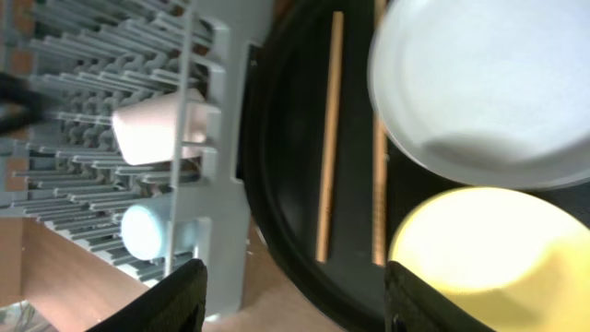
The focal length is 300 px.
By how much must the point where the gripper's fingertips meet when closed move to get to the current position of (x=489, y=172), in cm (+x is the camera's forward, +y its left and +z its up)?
(12.8, -14.8, 2.9)

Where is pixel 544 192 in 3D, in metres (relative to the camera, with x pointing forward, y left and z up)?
(0.208, -0.177, -0.019)

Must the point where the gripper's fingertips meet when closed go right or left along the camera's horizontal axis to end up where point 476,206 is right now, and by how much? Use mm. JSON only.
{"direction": "right", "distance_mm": 128}

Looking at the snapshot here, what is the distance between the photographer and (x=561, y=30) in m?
0.20

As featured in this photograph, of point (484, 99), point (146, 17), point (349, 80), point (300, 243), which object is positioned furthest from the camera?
point (146, 17)

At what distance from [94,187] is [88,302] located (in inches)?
9.60

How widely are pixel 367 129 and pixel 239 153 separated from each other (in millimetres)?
137

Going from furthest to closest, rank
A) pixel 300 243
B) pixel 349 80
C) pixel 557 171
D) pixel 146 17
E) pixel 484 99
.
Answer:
pixel 146 17
pixel 300 243
pixel 349 80
pixel 484 99
pixel 557 171

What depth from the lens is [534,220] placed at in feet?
0.66

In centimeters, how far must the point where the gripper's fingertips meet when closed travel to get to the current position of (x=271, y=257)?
25.2

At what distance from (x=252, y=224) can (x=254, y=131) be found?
0.11 m

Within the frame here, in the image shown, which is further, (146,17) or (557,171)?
(146,17)

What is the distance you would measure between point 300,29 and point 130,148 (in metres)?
0.21

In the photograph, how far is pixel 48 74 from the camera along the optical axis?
0.55m

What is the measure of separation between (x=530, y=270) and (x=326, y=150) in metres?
0.18

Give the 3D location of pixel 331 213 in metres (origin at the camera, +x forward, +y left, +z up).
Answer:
(0.294, -0.038, -0.047)

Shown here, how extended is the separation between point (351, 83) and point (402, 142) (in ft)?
0.25

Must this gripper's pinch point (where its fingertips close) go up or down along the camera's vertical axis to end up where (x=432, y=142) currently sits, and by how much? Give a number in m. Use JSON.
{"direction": "up", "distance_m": 0.054}

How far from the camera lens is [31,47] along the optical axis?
0.53m

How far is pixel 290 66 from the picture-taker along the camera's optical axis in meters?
0.32

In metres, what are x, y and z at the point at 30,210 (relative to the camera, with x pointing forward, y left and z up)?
(0.525, 0.464, -0.080)

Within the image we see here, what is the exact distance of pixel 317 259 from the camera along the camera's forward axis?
0.30m

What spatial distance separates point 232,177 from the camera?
0.32 meters

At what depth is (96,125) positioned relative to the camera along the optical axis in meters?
0.50

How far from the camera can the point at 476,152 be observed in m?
0.23

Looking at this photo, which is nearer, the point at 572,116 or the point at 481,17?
the point at 572,116

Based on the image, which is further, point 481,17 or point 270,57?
point 270,57
